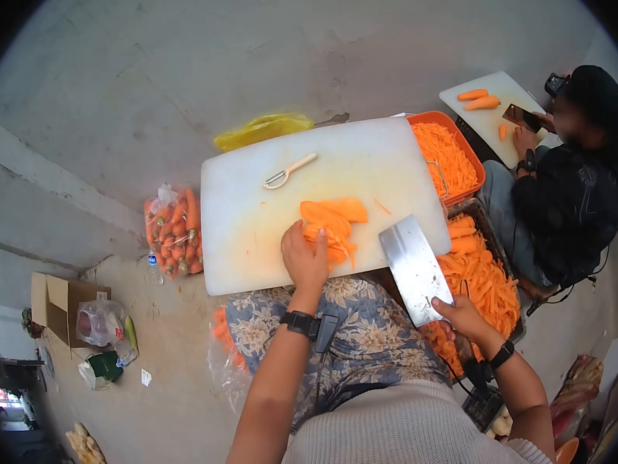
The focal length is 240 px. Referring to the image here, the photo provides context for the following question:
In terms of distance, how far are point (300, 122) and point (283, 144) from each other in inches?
8.87

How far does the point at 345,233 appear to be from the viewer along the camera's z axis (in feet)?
1.516

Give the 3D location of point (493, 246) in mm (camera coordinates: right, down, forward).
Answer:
(595, 37, 599)

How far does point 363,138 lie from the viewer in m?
0.535

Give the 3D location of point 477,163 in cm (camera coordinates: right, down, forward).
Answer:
(51.5, -21.9, 57.6)

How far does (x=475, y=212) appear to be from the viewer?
642mm

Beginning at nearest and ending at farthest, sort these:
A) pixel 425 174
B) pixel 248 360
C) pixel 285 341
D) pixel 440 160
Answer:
pixel 285 341 < pixel 248 360 < pixel 425 174 < pixel 440 160

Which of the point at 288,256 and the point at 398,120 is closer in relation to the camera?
the point at 288,256

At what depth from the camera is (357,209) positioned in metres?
0.475

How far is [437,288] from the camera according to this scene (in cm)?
38.3

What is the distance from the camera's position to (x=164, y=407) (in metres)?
0.820

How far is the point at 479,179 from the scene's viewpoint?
1.917ft

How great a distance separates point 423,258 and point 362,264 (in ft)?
0.407

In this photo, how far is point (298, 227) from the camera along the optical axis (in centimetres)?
44.6

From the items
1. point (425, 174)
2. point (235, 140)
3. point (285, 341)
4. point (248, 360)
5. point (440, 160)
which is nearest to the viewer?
point (285, 341)

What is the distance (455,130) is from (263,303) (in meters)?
0.771

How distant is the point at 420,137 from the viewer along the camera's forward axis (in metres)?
0.670

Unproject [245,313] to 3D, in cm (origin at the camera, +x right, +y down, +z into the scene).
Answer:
(-12.6, 15.9, 43.4)

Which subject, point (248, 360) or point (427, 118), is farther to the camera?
point (427, 118)

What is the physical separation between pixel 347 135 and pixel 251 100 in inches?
14.10

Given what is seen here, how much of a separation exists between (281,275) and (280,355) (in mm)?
183

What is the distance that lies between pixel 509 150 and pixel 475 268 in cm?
41.0

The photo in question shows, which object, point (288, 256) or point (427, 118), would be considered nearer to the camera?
point (288, 256)
